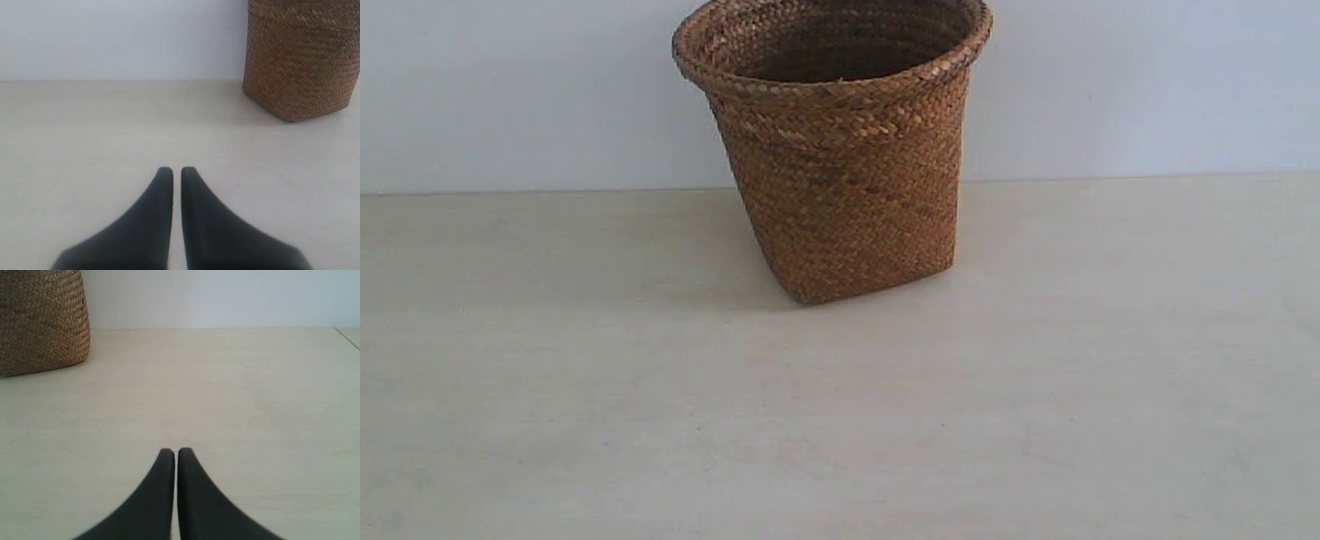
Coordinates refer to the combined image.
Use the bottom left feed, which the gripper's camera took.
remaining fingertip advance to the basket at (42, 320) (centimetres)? It's 36.2 cm.
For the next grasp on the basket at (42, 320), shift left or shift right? For the basket at (42, 320), it's left.
